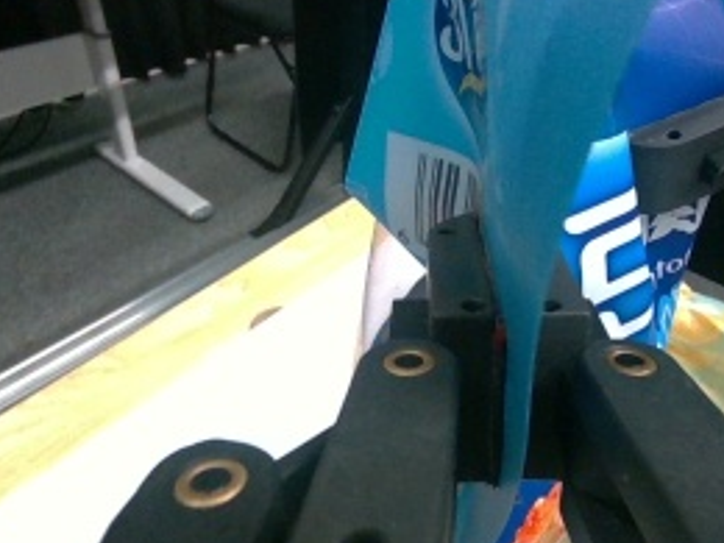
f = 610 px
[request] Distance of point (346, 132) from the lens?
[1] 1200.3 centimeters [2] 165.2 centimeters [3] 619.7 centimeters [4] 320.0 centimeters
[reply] [2]
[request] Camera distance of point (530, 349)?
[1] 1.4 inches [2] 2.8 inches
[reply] [2]
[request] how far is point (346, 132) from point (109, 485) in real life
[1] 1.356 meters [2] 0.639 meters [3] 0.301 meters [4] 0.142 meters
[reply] [1]
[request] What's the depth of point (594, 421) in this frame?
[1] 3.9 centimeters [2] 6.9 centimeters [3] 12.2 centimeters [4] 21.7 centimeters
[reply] [2]
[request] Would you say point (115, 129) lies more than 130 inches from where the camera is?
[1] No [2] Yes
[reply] [1]
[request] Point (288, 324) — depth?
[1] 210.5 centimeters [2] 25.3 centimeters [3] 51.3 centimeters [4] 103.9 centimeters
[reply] [3]
